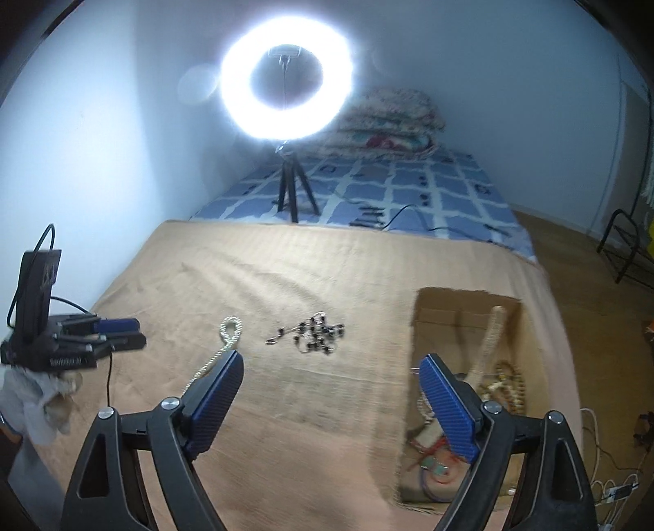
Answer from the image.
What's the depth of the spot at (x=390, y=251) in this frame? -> 46.2 centimeters
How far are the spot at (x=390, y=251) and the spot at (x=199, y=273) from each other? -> 37.8 centimeters
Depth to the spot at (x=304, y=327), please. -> 35.3 centimeters
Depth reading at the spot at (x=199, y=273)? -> 46.0 centimeters
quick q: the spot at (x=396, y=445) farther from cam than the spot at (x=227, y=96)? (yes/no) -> No
